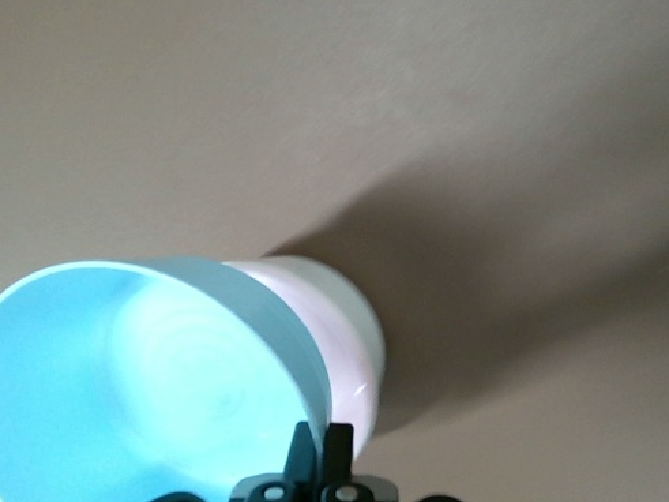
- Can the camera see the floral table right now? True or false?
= false
- Camera distance of the surface at <232, 169>? Report lengths in meters. Just the number.
= 0.288
- What depth would a depth sensor at the camera report for the light blue bowl located at <126, 384>? Report lengths in meters. Just the number. Answer "none" if you can't see it.
= 0.201
- Need depth of the pale pink bowl located at <352, 343> from the camera. Report lengths in meters. Just the number. Answer "none" if you can't see it.
= 0.240
- Checking: how far is the surface at <626, 98> from the surface at <600, 341>? Report lengths in meters. Just the number.
= 0.105
